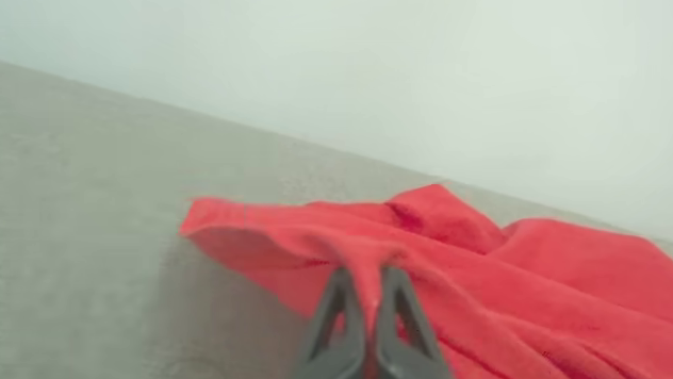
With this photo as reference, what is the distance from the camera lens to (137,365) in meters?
0.194

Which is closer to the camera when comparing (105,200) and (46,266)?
(46,266)

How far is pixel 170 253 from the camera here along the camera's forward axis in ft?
0.825

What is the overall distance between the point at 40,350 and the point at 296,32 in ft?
1.497

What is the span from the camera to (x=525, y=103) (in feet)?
2.118

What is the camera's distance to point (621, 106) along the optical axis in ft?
2.172

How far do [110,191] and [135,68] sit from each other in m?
0.334

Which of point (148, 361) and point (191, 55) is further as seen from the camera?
point (191, 55)

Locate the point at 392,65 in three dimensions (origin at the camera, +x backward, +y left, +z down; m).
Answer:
(-0.607, -0.065, -0.138)

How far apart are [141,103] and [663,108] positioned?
0.631m

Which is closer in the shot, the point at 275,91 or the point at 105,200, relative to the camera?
the point at 105,200

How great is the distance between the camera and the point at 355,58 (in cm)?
59.7

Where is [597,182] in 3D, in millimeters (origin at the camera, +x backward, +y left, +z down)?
(-711, -363, -10)

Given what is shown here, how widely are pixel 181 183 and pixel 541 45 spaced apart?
478mm

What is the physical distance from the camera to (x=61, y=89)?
1.189ft

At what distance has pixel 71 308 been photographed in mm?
207

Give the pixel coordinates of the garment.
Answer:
(571,339)

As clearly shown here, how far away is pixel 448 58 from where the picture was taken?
0.609 meters
